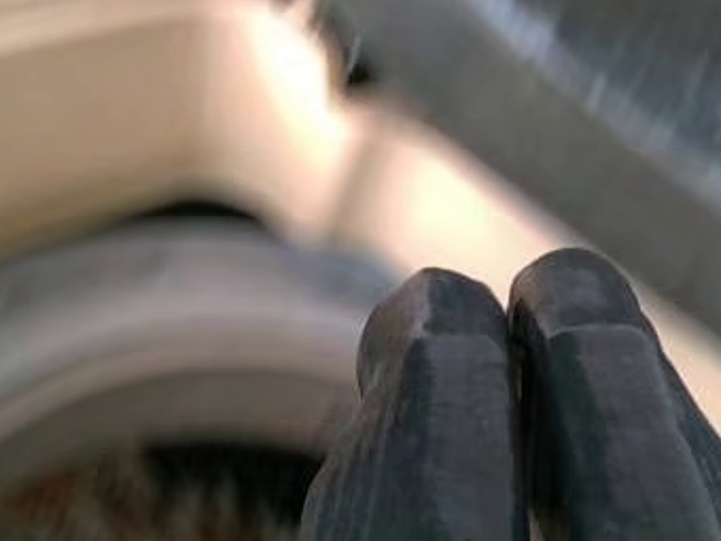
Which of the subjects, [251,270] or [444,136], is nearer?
[444,136]

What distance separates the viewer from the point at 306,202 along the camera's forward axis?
38.8 cm

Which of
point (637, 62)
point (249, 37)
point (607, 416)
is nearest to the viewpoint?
point (607, 416)

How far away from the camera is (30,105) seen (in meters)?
0.307

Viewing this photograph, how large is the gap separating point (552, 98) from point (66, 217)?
196 millimetres

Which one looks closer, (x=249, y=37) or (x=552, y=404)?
(x=552, y=404)

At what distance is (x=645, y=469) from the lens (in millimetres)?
60

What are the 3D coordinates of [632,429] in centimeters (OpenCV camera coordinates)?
(2.0, 1.2, 6.3)

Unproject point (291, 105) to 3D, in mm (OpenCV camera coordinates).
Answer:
(-28, -70, 364)

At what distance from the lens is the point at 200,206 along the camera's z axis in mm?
400

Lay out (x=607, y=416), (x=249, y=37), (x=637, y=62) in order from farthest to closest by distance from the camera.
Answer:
(x=249, y=37)
(x=637, y=62)
(x=607, y=416)

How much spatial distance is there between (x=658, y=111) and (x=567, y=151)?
0.037 meters

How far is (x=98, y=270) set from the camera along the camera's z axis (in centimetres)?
37.7

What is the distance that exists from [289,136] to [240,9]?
0.056 m

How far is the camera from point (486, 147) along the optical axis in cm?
33.3

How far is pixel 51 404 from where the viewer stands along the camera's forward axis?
0.352 m

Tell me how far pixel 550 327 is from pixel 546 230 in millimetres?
262

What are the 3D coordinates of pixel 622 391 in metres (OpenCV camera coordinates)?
(0.021, 0.009, 0.066)

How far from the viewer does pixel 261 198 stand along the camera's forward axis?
0.395 m

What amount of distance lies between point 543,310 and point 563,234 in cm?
25.4

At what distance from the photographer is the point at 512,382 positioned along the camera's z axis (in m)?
0.069
